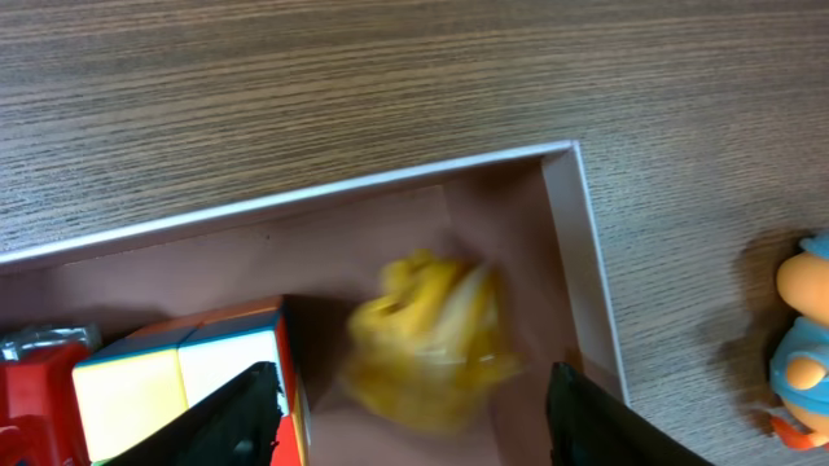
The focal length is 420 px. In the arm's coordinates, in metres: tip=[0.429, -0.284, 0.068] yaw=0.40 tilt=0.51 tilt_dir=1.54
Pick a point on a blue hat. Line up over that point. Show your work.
Blue hat: pixel (810, 245)
Going straight down, the gripper lands at: (370, 318)
Gap right in the image ≈ 0.209 m
Gap up in the image ≈ 0.030 m
Image right, in the arm's axes = (cos(yaw), sin(yaw)) = (cos(0.40), sin(0.40)) = (0.921, 0.389)
Image up, in the arm's axes = (-sin(yaw), cos(yaw)) = (-0.389, 0.921)
Move = gap right * image right + gap up * image up = 0.209 * (0.921, 0.389) + 0.030 * (-0.389, 0.921) = (0.181, 0.109) m
New position = tip + move = (0.429, -0.284) + (0.181, 0.109) = (0.610, -0.175) m
Length of the move = sqrt(0.181^2 + 0.109^2) = 0.211 m
Lined up before the move (within 0.02 m)? 0.211 >= 0.02, so no
